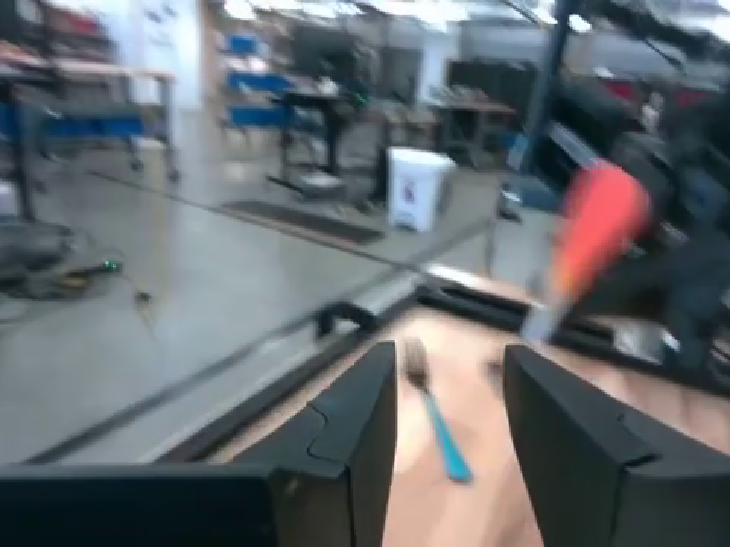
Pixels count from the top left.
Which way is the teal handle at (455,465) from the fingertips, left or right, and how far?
30 millimeters right
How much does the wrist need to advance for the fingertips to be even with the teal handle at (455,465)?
247 millimeters
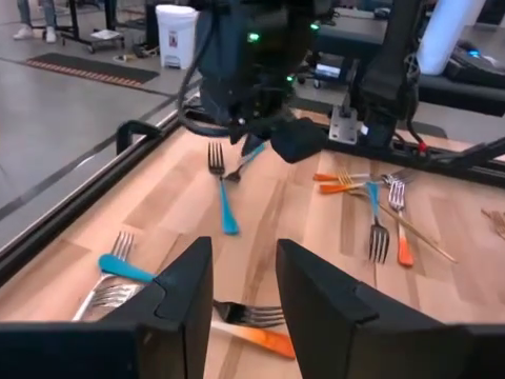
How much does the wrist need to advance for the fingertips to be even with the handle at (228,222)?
302 millimeters
